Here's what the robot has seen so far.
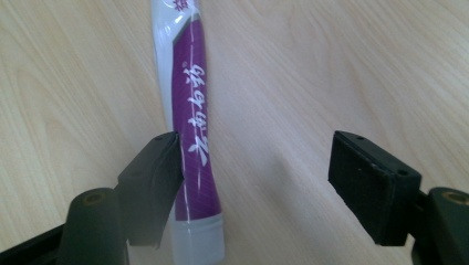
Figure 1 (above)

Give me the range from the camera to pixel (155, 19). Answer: ~15.6 cm
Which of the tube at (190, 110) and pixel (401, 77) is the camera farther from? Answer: Pixel (401, 77)
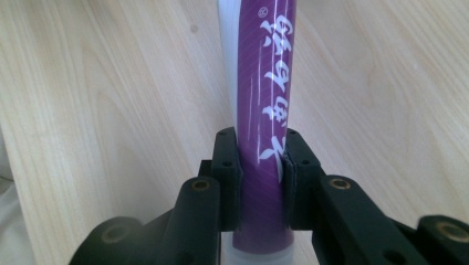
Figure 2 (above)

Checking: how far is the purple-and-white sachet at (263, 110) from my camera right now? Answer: ~7.7 cm
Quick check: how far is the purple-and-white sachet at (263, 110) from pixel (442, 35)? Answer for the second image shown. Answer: ~18.4 cm
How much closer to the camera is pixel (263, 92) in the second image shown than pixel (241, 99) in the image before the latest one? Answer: 8.4 cm
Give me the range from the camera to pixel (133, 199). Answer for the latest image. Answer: ~15.2 cm
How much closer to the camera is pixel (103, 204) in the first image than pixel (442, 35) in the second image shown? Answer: 11.2 cm
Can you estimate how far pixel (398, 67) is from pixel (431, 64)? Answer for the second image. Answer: ~2.3 cm
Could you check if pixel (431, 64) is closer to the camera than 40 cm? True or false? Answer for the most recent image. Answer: True
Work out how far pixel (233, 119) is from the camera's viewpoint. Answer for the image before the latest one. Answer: ~15.7 cm
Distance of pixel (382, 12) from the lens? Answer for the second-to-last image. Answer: ~17.1 cm
